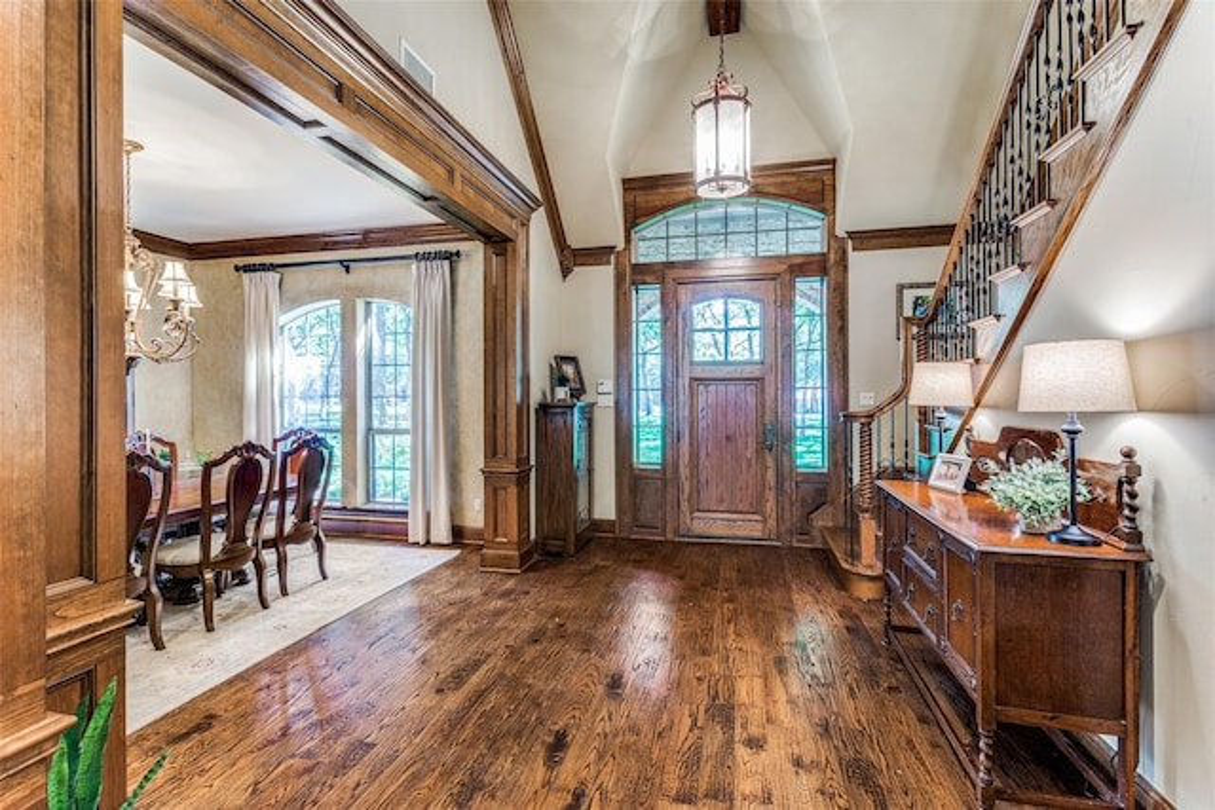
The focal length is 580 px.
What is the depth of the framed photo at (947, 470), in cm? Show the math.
Edge pixels: (954, 453), (944, 490)
Physical size ≈ 19.0 cm
Size in the image = √((954 - 944)² + (490 - 453)²) = 38 px
Depth = focal length × physical size / size in the image = 580 × 19.0 / 38 = 290.0 cm
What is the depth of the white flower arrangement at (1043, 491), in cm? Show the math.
Edge pixels: (979, 489), (1092, 489)
Physical size ≈ 39.4 cm
Size in the image = 1092 - 979 = 113 px
Depth = focal length × physical size / size in the image = 580 × 39.4 / 113 = 202.2 cm
